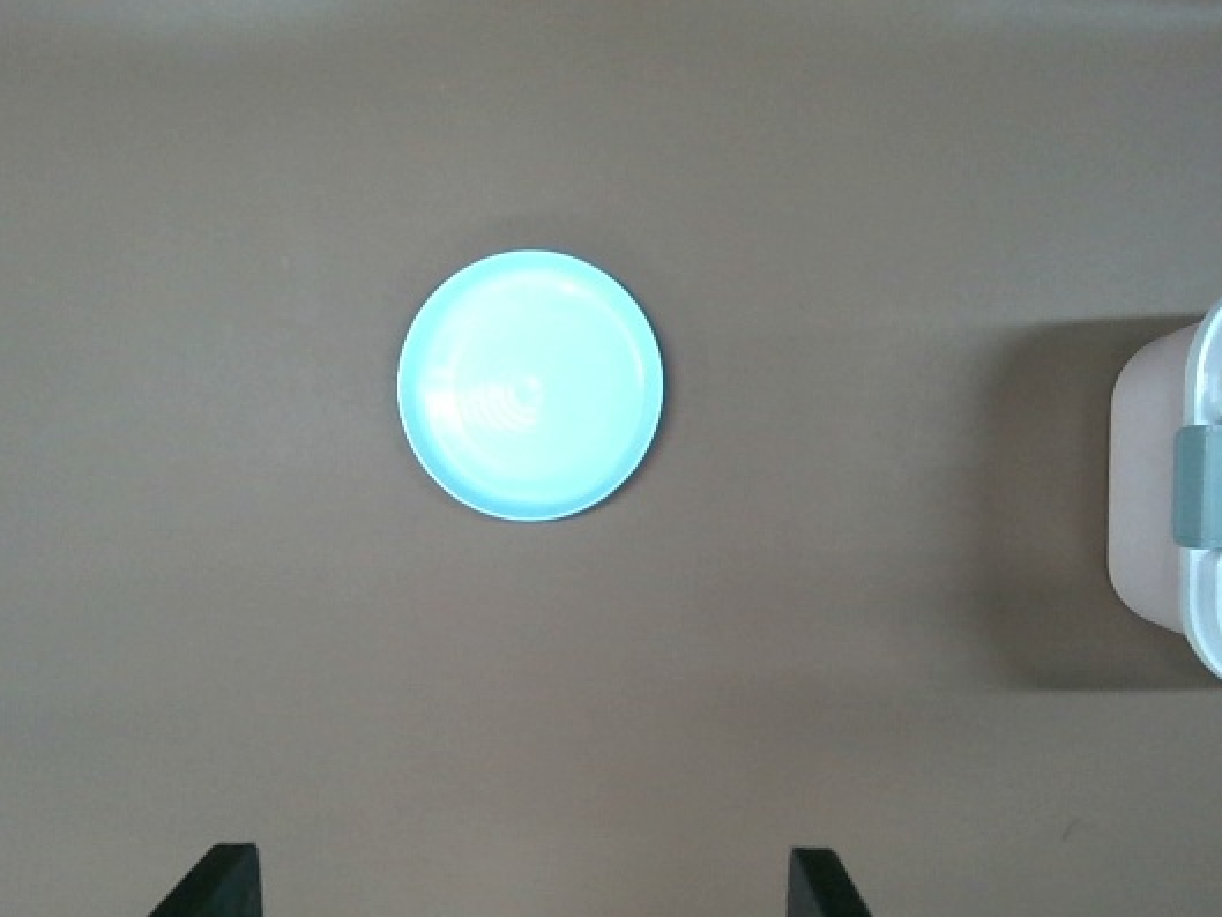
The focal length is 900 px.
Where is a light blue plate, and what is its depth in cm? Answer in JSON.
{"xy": [530, 366], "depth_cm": 63.0}
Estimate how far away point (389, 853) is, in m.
0.68
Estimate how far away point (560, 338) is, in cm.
62.7
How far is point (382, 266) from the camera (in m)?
0.64
